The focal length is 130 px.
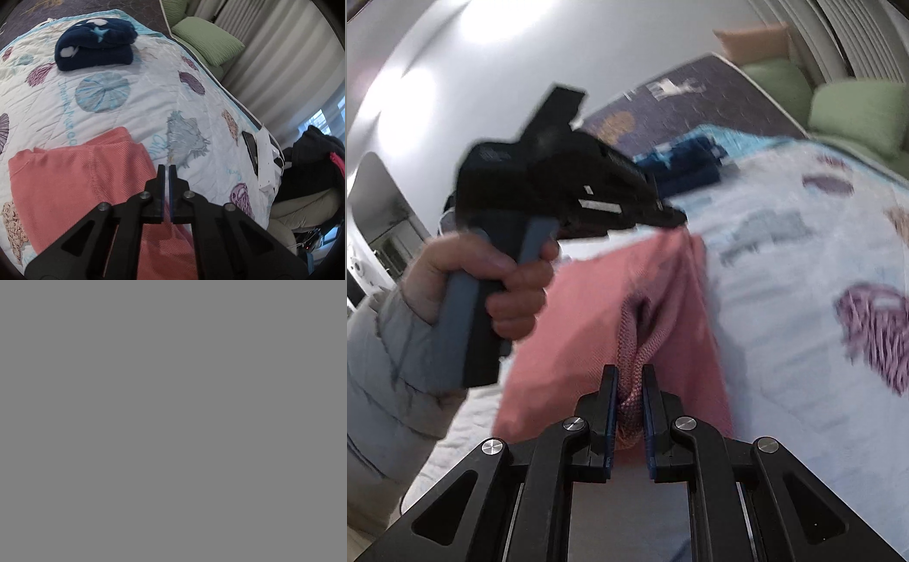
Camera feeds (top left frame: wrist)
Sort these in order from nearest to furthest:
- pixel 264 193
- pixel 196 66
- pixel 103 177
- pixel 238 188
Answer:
1. pixel 103 177
2. pixel 238 188
3. pixel 264 193
4. pixel 196 66

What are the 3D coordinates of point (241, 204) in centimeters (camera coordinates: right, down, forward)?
(14.1, 12.8, 19.4)

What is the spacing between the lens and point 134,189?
0.117m

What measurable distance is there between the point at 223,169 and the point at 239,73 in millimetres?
958

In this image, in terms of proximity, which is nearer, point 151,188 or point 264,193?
point 151,188

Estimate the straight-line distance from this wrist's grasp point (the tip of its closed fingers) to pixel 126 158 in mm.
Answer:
43

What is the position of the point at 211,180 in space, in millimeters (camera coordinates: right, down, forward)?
(70, 70, 193)

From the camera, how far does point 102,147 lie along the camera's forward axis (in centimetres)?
13.3

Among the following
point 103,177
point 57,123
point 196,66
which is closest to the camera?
point 103,177

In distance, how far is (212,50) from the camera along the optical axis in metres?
0.647

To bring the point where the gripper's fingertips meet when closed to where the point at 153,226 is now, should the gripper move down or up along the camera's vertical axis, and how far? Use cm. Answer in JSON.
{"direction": "down", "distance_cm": 5.0}

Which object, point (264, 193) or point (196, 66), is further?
point (196, 66)

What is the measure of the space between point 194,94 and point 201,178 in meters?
0.240

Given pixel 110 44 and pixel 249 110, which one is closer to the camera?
pixel 110 44

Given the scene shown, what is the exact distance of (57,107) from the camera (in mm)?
163

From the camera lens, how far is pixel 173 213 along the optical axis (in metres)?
0.068

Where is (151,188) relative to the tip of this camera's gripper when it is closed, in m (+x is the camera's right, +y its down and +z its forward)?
(-0.011, 0.004, -0.041)

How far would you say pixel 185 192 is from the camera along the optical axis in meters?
0.083

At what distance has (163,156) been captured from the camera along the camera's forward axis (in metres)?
0.182

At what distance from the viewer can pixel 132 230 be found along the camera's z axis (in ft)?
0.162

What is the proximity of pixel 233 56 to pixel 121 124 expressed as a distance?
2.742ft

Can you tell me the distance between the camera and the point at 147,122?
0.669ft

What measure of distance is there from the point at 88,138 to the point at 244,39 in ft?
3.503

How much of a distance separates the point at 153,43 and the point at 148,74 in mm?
284

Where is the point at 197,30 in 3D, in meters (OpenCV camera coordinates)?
(0.216, -0.740, 0.694)

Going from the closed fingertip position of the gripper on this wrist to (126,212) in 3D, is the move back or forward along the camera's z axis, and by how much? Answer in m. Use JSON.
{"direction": "back", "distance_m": 0.067}

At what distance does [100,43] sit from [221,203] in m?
0.379
